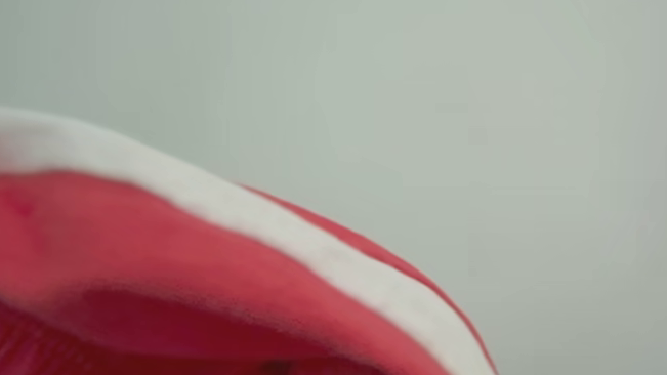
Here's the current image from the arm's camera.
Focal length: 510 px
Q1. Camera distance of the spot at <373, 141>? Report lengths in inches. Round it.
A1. That's 25 in.

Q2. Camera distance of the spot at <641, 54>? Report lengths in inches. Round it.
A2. That's 22 in.

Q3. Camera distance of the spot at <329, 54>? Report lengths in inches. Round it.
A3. That's 25 in.

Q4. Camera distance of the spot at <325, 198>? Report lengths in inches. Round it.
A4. That's 26 in.

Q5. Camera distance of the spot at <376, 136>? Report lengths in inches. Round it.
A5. That's 25 in.

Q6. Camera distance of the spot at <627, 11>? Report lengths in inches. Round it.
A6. That's 22 in.

